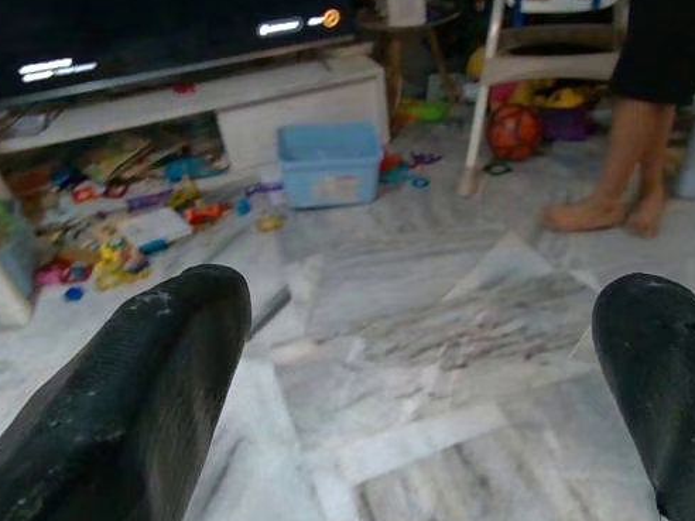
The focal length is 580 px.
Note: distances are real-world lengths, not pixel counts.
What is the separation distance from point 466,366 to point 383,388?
0.600 feet

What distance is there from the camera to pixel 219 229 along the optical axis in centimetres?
172.7

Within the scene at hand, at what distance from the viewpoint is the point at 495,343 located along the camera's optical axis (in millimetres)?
1244

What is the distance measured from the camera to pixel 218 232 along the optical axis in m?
1.714

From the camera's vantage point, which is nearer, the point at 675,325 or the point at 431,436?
the point at 675,325

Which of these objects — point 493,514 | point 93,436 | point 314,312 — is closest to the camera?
point 93,436

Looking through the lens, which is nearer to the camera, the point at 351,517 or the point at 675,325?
the point at 675,325

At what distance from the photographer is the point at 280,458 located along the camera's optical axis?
42.76 inches

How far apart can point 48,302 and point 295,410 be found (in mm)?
788

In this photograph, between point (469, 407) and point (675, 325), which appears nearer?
point (675, 325)

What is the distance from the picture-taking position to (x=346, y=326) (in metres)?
1.345

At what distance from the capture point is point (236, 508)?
1.016m

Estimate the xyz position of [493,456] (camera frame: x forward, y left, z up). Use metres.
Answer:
(1.031, -0.267, -0.358)

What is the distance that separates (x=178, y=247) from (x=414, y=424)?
2.968ft

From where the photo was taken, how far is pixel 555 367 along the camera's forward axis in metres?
1.169

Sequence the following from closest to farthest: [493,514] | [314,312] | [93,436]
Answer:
1. [93,436]
2. [493,514]
3. [314,312]

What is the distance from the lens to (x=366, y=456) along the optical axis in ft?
3.495

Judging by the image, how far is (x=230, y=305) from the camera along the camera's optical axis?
93mm

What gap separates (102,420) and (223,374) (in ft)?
0.108

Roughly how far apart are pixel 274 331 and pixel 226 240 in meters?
0.423

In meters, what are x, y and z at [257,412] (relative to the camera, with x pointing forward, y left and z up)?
(1.178, 0.179, -0.308)

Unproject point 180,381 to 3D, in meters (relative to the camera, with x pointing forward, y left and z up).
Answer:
(0.073, 0.021, -0.015)

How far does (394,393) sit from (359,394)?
72mm
